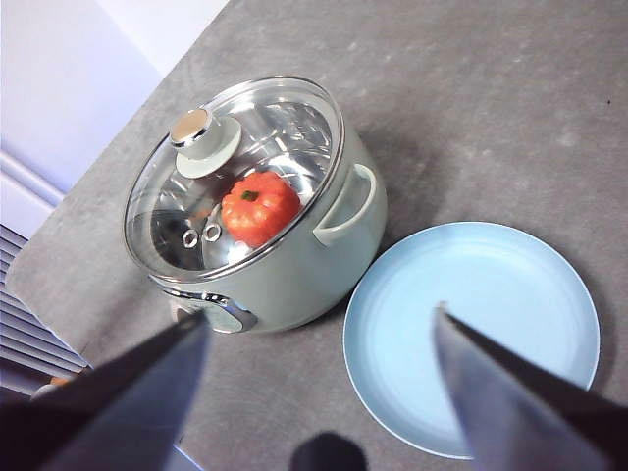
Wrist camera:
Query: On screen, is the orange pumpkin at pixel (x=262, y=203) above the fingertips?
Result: yep
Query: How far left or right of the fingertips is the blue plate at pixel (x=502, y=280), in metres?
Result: right 0.158 metres
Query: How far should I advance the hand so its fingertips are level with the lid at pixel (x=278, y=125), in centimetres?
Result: about 37.3 centimetres
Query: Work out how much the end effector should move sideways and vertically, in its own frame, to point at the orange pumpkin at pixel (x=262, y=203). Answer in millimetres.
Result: left 56 millimetres, down 52 millimetres
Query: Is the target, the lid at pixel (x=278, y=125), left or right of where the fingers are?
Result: left
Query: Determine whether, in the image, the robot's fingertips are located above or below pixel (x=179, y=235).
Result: below
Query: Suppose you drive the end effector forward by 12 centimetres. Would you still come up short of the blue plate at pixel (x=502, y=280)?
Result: yep
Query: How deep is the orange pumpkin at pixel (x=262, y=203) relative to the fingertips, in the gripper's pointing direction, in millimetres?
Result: about 286 millimetres
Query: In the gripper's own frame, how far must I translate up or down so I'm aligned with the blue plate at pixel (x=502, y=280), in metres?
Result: down 0.105 metres
